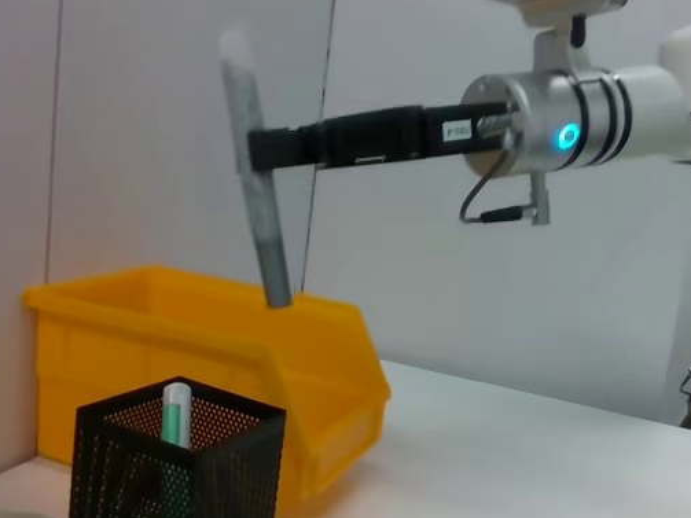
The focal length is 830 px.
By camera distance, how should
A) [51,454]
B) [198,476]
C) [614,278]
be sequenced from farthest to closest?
[614,278], [51,454], [198,476]

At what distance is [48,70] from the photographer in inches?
21.51

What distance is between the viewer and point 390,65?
0.888 m

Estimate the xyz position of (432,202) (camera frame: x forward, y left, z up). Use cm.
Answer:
(89.3, -9.3, 6.0)

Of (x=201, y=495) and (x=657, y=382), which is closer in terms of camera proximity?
(x=201, y=495)

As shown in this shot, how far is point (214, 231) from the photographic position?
2.494ft

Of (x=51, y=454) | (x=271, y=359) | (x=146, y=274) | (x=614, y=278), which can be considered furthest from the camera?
(x=614, y=278)

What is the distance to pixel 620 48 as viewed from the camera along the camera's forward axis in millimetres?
817

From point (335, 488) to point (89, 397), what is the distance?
17.8 centimetres

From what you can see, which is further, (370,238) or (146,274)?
(370,238)

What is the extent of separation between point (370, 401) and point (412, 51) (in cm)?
43.6

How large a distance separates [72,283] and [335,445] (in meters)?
0.216

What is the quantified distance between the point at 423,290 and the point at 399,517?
0.384 meters

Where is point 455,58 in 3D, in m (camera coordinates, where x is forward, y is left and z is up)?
(0.866, -0.113, 0.207)

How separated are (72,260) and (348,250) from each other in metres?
0.388

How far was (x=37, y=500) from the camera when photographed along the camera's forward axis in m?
0.526

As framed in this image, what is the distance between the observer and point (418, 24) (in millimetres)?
873

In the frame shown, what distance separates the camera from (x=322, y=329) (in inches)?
24.26

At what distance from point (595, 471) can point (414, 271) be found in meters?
0.317

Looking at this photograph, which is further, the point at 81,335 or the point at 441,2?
the point at 441,2

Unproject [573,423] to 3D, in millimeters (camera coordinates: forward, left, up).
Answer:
(770, -211, -153)

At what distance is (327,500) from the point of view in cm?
56.5

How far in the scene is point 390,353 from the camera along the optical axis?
929 millimetres
